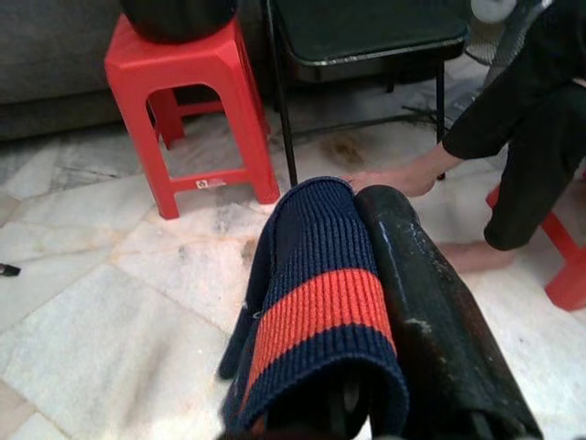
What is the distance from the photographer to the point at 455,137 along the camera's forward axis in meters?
0.70

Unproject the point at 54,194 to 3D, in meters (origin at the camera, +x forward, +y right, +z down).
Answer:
(1.147, -0.744, -0.065)

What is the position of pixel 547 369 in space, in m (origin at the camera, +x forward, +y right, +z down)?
(0.769, 0.526, 0.320)

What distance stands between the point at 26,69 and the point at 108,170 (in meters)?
0.34

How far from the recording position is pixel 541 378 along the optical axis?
76.1 centimetres

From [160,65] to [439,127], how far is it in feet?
2.37

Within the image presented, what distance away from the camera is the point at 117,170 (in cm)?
118.9

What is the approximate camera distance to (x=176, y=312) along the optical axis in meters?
0.88

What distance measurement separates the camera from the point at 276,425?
79 mm

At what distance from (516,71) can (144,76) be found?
0.69 m

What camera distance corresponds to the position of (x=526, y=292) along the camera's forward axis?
0.87 meters

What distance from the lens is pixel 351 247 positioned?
0.221ft

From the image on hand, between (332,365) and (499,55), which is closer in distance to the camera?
(332,365)

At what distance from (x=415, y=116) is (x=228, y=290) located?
2.262ft

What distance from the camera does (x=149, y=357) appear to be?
0.82m

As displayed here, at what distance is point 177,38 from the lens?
30.24 inches

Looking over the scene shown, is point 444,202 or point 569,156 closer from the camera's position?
point 569,156

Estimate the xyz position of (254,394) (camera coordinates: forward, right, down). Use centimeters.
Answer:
(8.3, -0.9, 4.0)

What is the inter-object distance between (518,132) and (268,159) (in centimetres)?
57.0

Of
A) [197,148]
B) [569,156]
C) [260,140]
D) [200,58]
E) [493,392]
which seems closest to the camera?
[493,392]

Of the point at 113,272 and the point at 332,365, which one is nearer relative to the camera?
the point at 332,365

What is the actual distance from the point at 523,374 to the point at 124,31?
1.13m

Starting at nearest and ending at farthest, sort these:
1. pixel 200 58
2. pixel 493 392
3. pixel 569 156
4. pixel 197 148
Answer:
pixel 493 392, pixel 569 156, pixel 200 58, pixel 197 148
